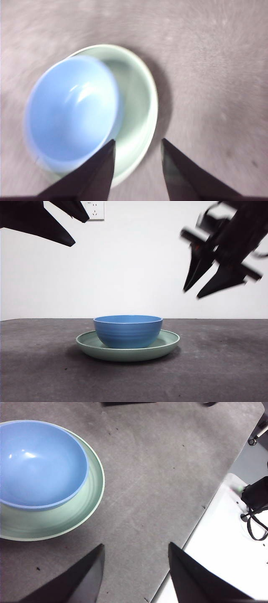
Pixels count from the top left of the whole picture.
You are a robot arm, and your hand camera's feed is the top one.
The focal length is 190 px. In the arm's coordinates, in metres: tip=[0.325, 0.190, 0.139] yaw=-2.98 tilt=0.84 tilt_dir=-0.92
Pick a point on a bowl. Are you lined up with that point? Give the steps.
Bowl: at (70, 113)
Spot straight below the gripper: (182, 155)
Gap right in the image ≈ -0.154 m
Gap up in the image ≈ 0.062 m
Image right, in the arm's axes = (cos(yaw), sin(yaw)) = (cos(-2.98), sin(-2.98)) = (-0.987, -0.161)
Image up, in the arm's axes = (-sin(yaw), cos(yaw)) = (0.161, -0.987)
Move = gap right × image right + gap up × image up = -0.154 × (-0.987, -0.161) + 0.062 × (0.161, -0.987) = (0.162, -0.036) m
Goal = tip + move = (0.325, 0.190) + (0.162, -0.036) = (0.487, 0.154) m
Length of the move = √(0.162² + (-0.036)²) = 0.166 m
Lined up (within 0.02 m)? 0.166 ≥ 0.02, so no
